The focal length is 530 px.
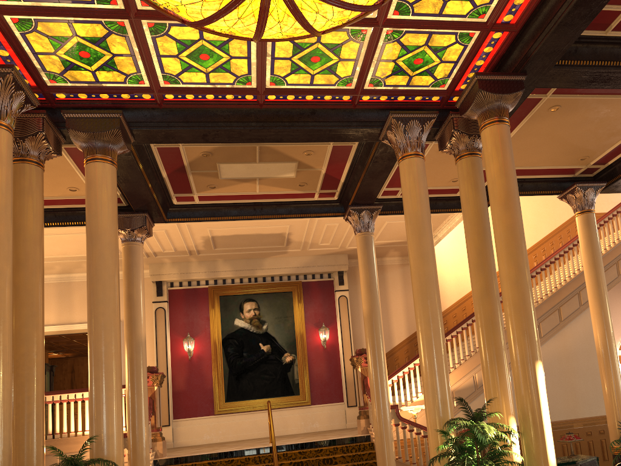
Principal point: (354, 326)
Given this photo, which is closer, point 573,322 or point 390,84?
point 390,84

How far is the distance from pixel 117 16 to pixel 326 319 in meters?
10.2

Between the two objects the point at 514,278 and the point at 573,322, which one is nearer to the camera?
the point at 514,278

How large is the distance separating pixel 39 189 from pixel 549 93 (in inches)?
265

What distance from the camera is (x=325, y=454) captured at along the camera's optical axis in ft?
33.2

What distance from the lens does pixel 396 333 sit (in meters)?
15.3

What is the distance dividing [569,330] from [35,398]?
10.6 meters

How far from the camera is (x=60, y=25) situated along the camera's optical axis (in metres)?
5.24

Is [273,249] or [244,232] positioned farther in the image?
[273,249]

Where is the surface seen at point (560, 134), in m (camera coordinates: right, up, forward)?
(3.38, 3.17, 8.68)

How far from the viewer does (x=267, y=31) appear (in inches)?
200

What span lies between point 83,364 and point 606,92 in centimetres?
1780

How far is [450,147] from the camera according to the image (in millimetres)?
7316

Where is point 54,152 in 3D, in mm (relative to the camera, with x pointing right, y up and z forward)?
(-3661, 2130, 6443)

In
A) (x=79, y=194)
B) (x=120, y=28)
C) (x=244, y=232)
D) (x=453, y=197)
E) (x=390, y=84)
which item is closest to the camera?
(x=120, y=28)

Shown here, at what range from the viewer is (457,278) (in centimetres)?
1590

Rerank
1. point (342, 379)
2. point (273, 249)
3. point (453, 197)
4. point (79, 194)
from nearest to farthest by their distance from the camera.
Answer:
point (79, 194)
point (453, 197)
point (273, 249)
point (342, 379)

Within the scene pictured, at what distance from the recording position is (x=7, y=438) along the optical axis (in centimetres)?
503

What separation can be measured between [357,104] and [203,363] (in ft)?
29.1

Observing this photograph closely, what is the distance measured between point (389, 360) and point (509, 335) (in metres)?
9.06

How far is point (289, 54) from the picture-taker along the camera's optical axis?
6.01 meters

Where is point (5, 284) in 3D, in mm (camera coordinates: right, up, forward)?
(-3429, 421, 5203)

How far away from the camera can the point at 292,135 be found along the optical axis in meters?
7.24
